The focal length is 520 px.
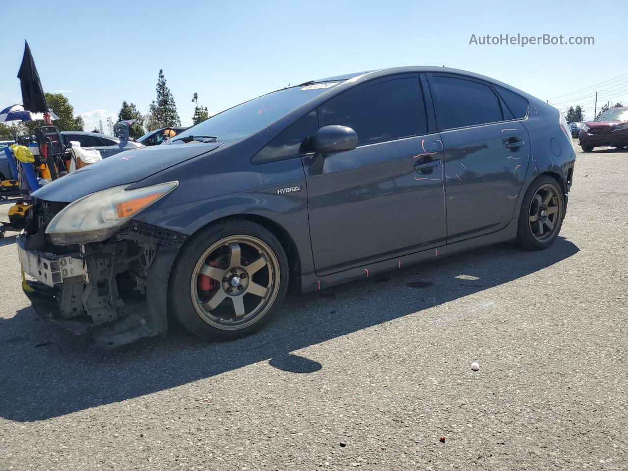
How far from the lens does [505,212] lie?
448cm

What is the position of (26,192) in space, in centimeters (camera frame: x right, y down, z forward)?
(-365, -54, 654)

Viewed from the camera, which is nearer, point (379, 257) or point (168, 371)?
point (168, 371)

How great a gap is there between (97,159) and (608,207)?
6.98 metres

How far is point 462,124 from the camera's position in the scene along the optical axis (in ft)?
13.8

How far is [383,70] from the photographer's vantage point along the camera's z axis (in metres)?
3.98

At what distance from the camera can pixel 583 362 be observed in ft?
8.96

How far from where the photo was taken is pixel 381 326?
3.35 metres

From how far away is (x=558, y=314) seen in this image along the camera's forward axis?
3.41 meters

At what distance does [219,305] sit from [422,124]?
2.07 metres

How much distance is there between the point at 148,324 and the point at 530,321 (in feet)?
7.78

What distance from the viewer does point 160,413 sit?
2420mm

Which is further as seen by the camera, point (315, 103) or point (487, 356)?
point (315, 103)

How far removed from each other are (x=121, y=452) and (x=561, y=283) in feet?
11.0

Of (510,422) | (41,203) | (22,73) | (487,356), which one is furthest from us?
(22,73)

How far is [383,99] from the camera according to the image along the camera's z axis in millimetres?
3873

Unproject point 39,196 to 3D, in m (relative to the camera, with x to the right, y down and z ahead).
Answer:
(-1.76, -0.25, 3.31)

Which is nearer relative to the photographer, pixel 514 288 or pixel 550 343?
pixel 550 343

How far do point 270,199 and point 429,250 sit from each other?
57.7 inches

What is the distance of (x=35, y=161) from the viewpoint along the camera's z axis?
700 centimetres

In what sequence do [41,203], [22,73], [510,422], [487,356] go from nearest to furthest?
[510,422]
[487,356]
[41,203]
[22,73]

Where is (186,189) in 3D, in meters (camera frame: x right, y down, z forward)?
(-0.74, -0.27, 3.00)

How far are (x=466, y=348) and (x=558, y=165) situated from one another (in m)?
2.66
